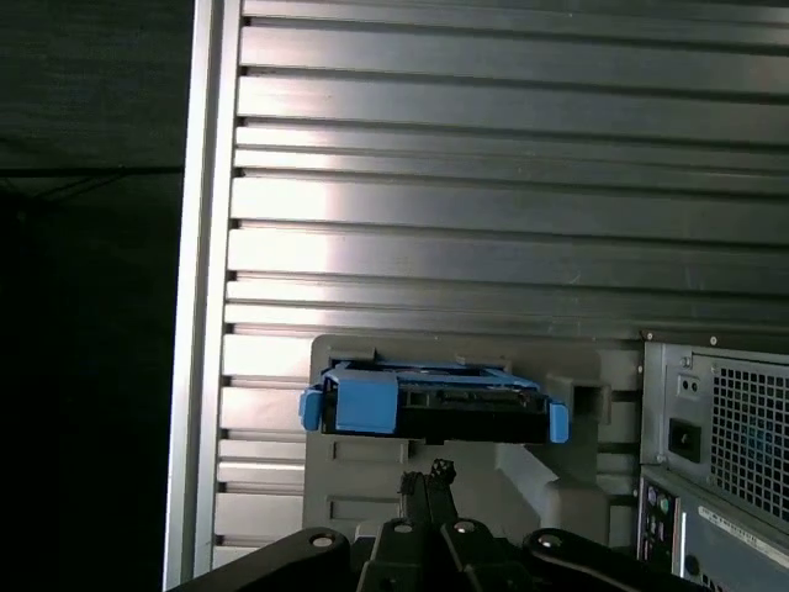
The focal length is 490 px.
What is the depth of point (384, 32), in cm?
37.6
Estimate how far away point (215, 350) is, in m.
0.37
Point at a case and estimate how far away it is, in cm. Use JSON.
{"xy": [726, 418], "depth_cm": 29.3}
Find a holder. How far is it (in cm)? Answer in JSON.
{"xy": [358, 469], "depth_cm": 35.5}
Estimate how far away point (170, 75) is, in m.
1.21
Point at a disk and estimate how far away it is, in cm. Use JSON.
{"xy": [430, 408], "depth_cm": 21.5}
